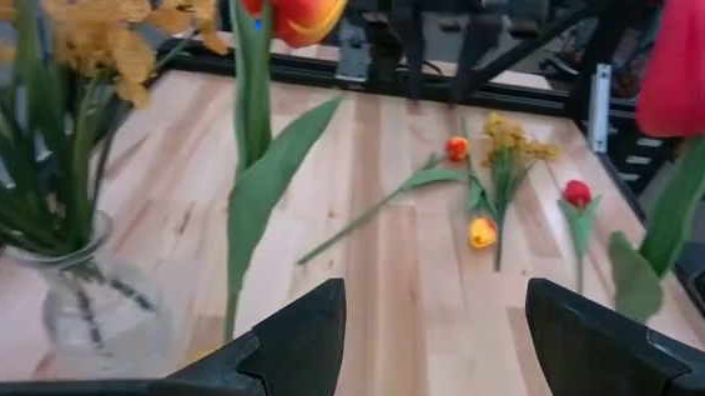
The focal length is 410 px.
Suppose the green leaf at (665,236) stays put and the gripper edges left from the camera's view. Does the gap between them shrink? no
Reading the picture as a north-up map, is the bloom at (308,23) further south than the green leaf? no
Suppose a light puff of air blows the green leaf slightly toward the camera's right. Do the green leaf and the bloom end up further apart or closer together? further apart
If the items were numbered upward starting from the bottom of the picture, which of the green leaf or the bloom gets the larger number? the bloom
